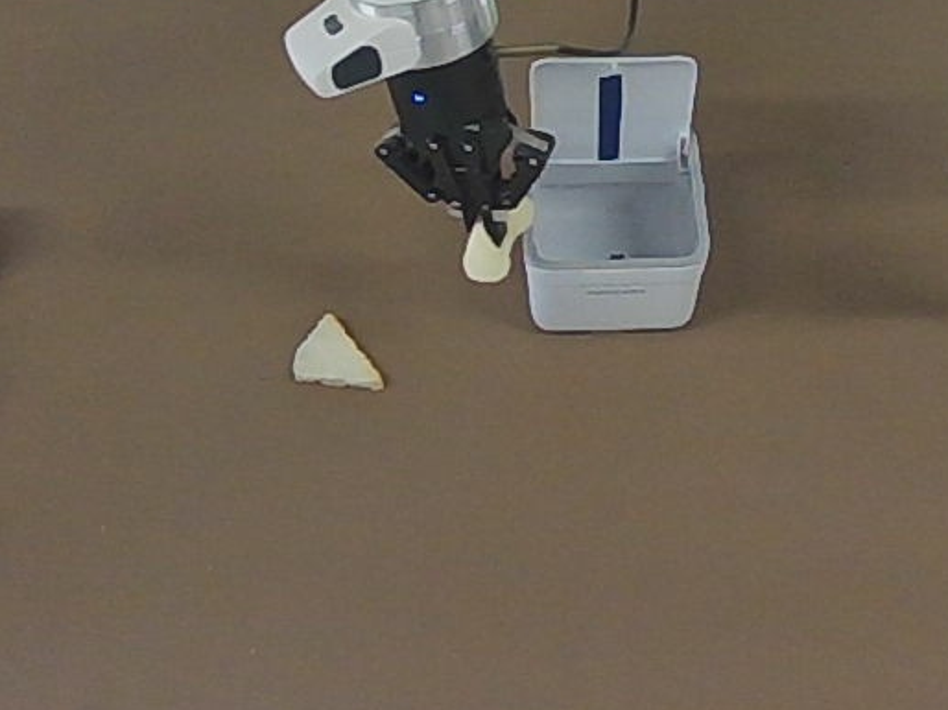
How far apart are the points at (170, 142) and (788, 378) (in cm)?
63.0
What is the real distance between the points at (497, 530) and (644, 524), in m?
0.116
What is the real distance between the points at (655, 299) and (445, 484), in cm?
22.7
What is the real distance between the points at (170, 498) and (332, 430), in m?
0.134
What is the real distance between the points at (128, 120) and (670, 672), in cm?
72.6
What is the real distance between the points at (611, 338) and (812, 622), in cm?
28.3
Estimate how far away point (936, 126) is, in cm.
113.4
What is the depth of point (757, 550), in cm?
88.1
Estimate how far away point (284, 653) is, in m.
0.830
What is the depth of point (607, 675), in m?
0.825
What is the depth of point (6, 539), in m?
0.877
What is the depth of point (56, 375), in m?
0.954
